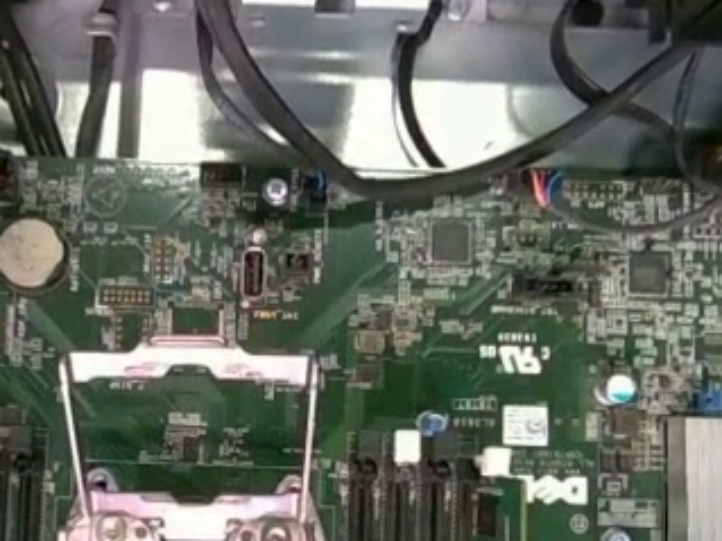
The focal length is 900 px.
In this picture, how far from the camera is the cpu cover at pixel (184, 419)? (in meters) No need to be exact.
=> Around 0.25 m
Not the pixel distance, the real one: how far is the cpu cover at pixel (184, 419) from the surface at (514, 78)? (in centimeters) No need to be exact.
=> Around 15 cm
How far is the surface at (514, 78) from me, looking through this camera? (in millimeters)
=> Around 300 mm
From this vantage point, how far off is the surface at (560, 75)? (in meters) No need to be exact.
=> Around 0.28 m
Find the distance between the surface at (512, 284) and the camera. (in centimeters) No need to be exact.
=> Around 27 cm
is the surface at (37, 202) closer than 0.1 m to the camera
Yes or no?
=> No
